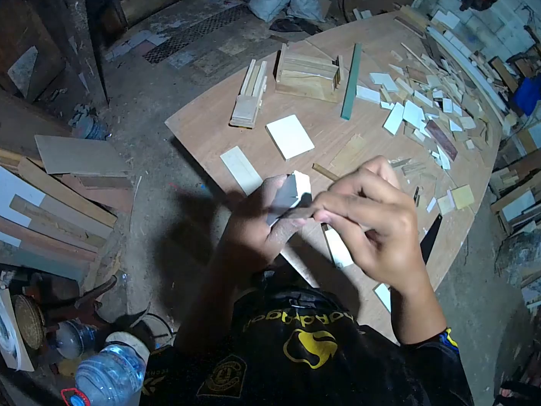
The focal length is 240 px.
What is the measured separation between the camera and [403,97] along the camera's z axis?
3.001ft

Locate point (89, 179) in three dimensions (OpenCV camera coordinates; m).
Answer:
(-1.085, -0.155, 1.098)

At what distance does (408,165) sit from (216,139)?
76.6 cm

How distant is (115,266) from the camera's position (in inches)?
52.49

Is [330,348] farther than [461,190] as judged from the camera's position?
No

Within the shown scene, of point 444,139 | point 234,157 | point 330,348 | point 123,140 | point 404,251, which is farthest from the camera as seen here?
point 123,140

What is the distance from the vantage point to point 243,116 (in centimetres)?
75.9

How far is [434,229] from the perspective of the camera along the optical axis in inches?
31.01

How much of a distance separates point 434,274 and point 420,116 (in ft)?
2.35

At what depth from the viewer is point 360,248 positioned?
7.62 inches

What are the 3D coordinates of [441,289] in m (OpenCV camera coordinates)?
(1.428, 0.699, 1.473)

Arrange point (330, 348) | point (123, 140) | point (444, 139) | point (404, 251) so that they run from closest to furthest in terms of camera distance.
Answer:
point (404, 251) → point (330, 348) → point (444, 139) → point (123, 140)

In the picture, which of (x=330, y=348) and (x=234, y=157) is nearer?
(x=330, y=348)

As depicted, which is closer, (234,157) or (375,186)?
(375,186)

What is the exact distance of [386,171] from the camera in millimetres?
205

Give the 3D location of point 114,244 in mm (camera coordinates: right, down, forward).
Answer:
(-1086, 273, 1354)

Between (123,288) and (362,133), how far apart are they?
1676 millimetres

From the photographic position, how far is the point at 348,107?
0.87 m

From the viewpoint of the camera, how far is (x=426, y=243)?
2.552 ft

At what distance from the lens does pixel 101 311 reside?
117.0cm

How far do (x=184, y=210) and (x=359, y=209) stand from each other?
4.787 feet

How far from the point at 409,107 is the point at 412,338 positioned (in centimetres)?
101.8

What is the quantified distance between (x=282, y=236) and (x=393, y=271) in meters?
0.12
